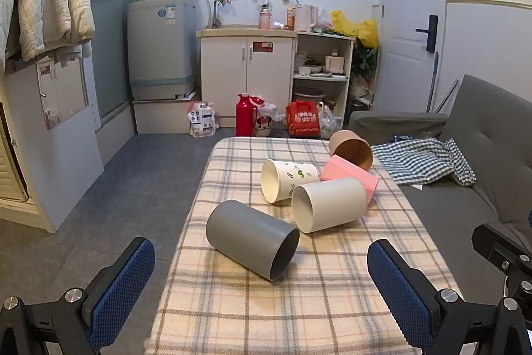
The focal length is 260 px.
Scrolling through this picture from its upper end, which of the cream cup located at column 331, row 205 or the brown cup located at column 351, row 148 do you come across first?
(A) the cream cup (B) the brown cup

(B)

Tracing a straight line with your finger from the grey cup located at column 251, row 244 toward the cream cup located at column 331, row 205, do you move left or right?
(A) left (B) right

(B)

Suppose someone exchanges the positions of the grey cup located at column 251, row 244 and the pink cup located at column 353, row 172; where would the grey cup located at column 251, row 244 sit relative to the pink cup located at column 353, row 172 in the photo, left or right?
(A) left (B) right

(B)

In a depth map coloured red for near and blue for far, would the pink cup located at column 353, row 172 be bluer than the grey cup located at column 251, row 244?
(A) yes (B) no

(A)

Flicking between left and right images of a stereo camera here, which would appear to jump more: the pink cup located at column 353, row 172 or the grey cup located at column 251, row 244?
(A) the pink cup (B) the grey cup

(B)

